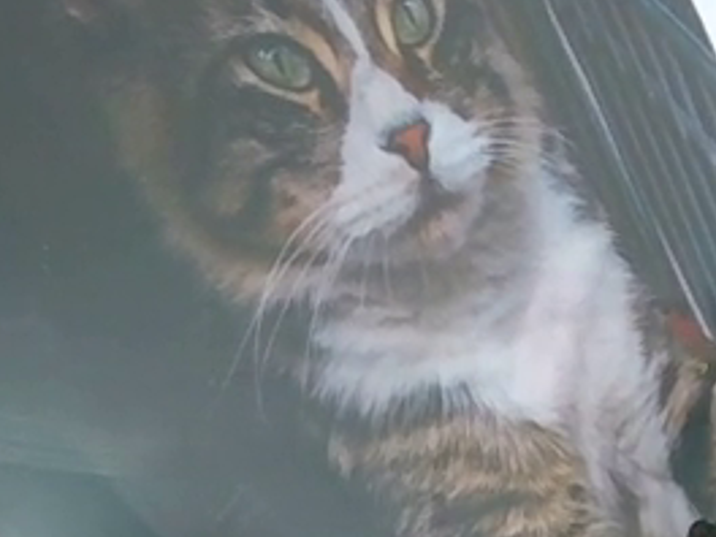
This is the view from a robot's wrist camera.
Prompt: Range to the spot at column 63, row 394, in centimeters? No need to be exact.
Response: Approximately 16 cm.

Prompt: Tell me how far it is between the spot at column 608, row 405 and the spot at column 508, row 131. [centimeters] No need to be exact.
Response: approx 6 cm

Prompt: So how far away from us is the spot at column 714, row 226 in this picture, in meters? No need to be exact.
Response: Looks like 0.27 m.

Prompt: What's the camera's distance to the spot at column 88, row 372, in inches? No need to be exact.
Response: Approximately 7 in.

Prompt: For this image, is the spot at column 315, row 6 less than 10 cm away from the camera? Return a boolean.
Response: False

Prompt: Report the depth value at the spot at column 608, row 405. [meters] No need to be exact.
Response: Depth: 0.23 m.

